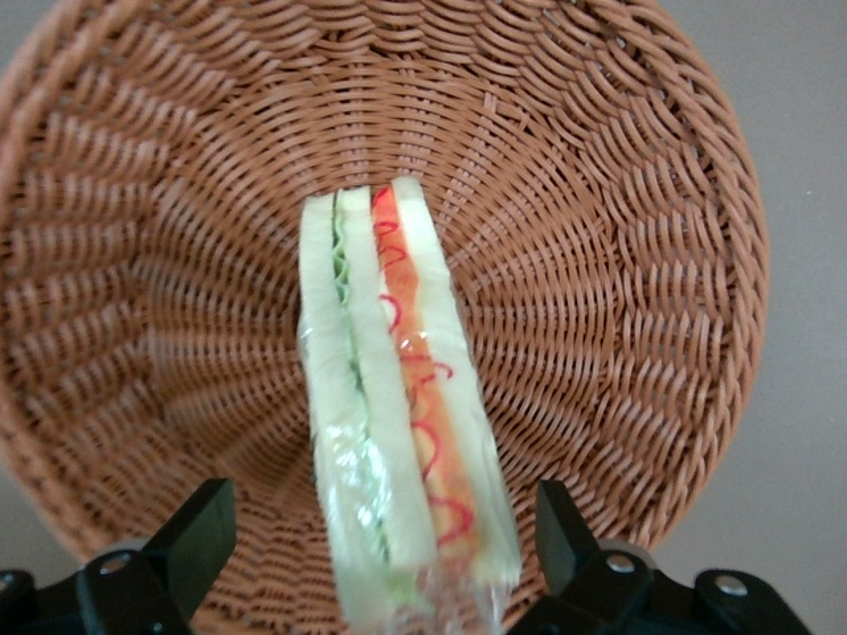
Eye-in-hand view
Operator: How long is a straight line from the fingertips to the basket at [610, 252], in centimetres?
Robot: 14.3 cm from the fingertips.
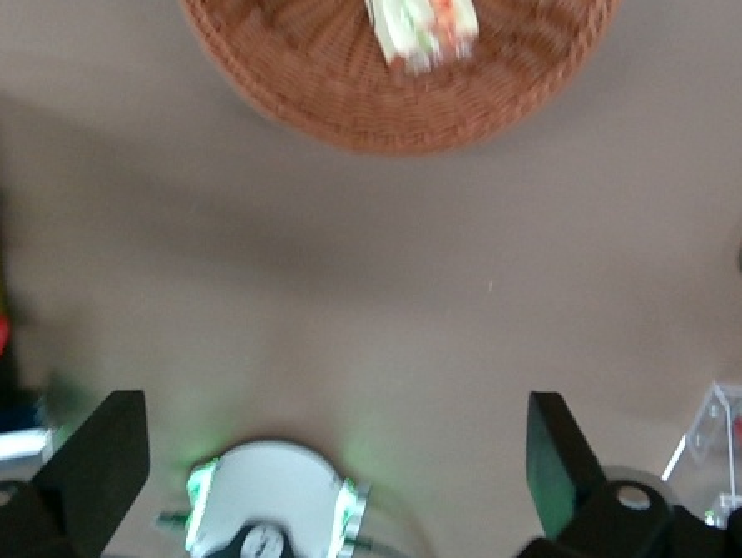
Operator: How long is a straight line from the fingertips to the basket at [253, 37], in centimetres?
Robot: 35.1 cm from the fingertips.
